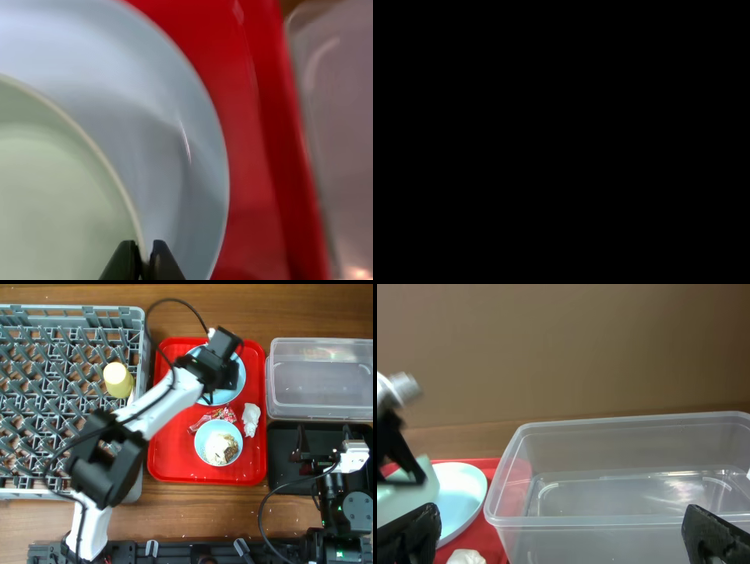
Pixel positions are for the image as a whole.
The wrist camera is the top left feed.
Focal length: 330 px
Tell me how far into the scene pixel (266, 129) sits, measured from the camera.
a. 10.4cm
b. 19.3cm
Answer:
b
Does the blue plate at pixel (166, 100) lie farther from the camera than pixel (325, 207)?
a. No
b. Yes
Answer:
a
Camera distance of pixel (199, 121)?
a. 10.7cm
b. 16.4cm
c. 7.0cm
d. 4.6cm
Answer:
b
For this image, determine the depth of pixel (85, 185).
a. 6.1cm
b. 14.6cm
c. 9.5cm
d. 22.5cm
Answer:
b
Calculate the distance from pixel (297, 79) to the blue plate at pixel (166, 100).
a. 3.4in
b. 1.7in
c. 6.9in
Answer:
a
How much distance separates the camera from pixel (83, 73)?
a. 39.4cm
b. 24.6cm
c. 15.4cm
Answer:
c
